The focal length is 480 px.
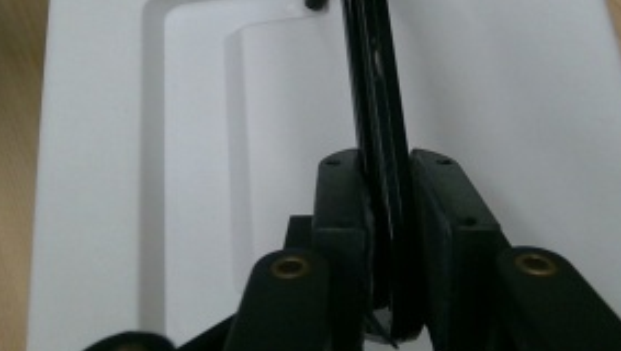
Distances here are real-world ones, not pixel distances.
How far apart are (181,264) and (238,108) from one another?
60mm

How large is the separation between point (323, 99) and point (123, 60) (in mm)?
82

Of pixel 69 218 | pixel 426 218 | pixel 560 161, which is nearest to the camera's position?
pixel 426 218

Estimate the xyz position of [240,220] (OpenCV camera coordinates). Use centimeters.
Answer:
(-2.5, 1.6, 17.3)

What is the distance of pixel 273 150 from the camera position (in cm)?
17.5

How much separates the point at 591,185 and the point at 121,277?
0.529 ft

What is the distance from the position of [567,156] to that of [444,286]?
10.5cm

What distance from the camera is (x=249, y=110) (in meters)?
0.181

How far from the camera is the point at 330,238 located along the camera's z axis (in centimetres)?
7.6

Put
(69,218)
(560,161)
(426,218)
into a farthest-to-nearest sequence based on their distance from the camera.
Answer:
(69,218), (560,161), (426,218)

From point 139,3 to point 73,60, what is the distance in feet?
0.113

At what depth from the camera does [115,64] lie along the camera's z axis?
0.627 feet

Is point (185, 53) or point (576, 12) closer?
point (576, 12)

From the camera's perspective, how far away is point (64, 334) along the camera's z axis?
6.60 inches

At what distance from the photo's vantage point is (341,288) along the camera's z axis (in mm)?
75

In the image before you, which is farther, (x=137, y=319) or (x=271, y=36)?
(x=271, y=36)

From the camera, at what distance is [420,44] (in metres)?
0.175

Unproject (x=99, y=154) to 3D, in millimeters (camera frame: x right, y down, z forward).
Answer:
(-78, -8, 183)

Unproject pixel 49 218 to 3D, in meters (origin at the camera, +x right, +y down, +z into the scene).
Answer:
(-0.094, 0.015, 0.180)

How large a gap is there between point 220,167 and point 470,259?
122 mm

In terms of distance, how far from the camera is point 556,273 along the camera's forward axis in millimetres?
67

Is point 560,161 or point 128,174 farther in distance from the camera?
point 128,174

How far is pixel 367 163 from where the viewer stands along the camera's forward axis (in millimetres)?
100
